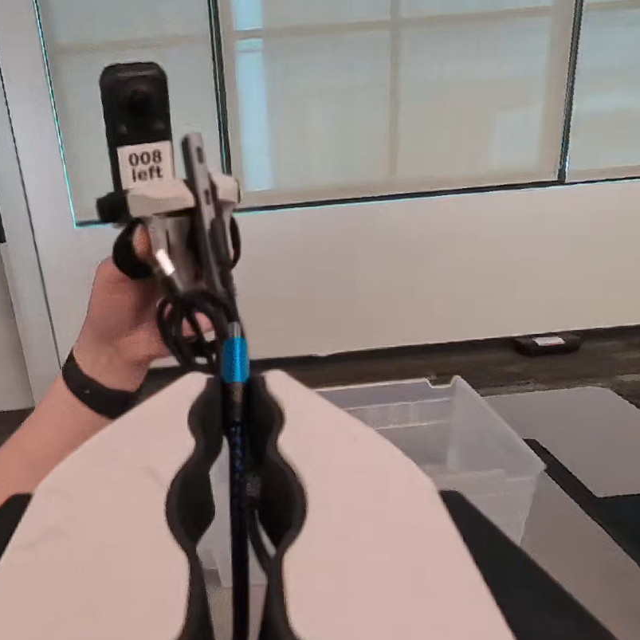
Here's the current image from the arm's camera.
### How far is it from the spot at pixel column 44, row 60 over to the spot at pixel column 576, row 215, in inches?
96.8 inches.

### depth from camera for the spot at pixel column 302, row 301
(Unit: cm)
313.9 centimetres.

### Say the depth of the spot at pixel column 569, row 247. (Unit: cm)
330.9 centimetres.

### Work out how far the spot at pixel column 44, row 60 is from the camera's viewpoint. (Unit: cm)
273.1 centimetres.

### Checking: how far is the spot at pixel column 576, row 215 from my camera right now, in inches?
129.3 inches.

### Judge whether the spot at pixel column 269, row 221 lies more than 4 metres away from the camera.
No.

